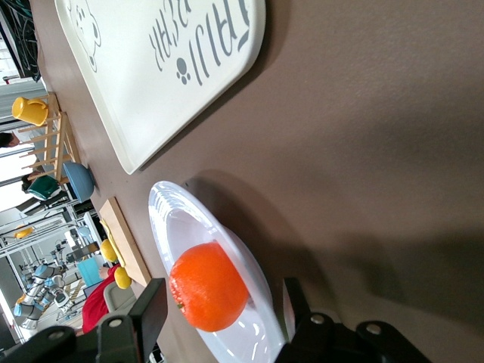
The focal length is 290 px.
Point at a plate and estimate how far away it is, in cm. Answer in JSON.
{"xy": [184, 224], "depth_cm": 29.4}
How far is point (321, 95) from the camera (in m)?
0.134
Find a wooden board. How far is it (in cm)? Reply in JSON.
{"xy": [111, 213], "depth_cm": 75.3}
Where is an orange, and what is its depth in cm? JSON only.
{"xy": [209, 290], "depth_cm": 21.8}
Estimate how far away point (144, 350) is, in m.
0.121
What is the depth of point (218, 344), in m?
0.319
